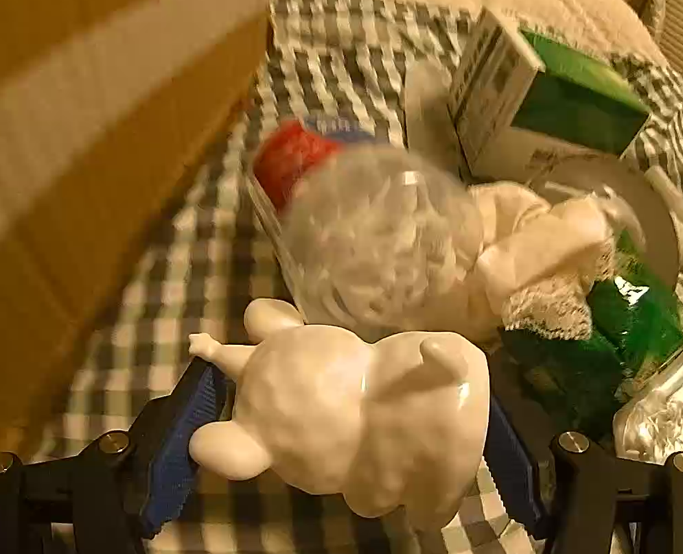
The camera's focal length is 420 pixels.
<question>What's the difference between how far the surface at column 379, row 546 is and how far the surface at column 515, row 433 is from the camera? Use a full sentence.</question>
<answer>The camera's distance to the surface at column 379, row 546 is greater than its distance to the surface at column 515, row 433 by 3.2 centimetres.</answer>
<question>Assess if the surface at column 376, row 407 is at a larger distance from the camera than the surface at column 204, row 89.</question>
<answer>no</answer>
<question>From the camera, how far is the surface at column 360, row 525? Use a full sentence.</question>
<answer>Judging by eye, the surface at column 360, row 525 is 11.5 centimetres from the camera.</answer>
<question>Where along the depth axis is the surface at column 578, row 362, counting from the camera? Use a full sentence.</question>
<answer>The surface at column 578, row 362 is at a depth of 11.7 centimetres.</answer>
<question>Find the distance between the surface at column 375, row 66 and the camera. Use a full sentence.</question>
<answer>The camera depth at the surface at column 375, row 66 is 26.7 centimetres.</answer>
